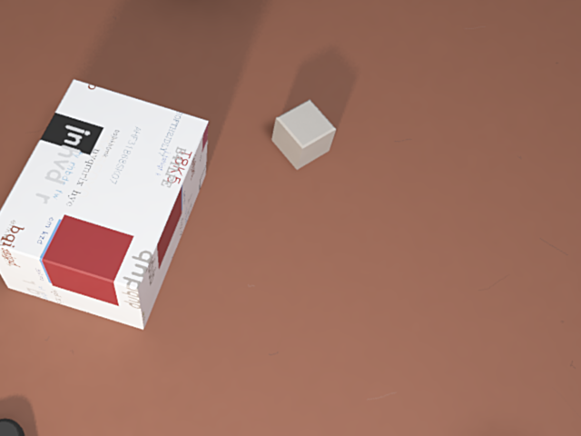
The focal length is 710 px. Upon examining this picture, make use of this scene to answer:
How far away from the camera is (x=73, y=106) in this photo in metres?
0.381

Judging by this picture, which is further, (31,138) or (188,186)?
(31,138)

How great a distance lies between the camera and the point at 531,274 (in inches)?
17.24

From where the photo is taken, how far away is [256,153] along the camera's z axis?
1.485ft

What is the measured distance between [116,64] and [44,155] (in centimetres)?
12.7

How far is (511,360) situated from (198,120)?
0.226 metres

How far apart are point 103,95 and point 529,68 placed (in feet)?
1.018

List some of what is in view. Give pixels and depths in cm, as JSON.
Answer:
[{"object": "box", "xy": [101, 204], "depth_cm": 35.6}, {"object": "cube", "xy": [303, 133], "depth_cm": 43.2}]

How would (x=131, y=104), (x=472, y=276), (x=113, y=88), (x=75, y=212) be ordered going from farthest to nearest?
(x=113, y=88) → (x=472, y=276) → (x=131, y=104) → (x=75, y=212)

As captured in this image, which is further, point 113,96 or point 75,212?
point 113,96

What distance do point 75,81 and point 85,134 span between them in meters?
0.036

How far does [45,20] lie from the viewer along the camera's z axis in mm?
480

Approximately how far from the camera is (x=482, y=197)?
46.0 centimetres

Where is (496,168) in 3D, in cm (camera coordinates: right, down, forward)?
(13.8, -3.3, 47.2)

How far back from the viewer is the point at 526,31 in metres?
0.536

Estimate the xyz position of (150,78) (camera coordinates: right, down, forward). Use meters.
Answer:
(-0.092, -0.092, 0.469)

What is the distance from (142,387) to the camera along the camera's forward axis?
0.375 metres

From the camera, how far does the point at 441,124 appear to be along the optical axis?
483mm
